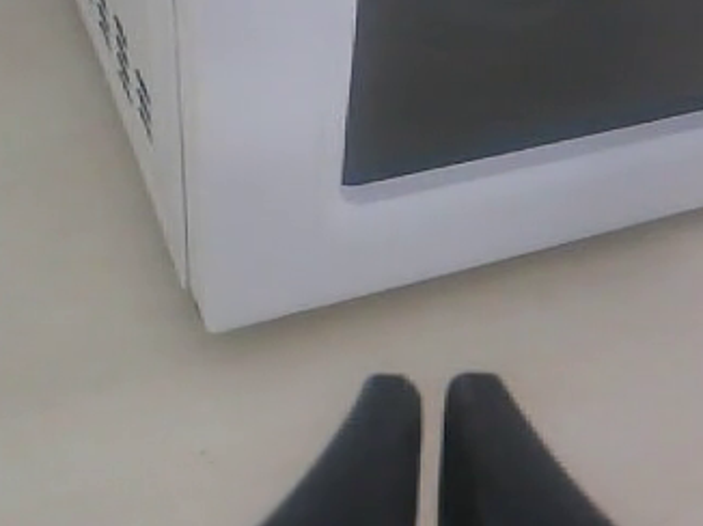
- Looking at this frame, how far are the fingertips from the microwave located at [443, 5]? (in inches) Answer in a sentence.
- It measures 10.1 in.
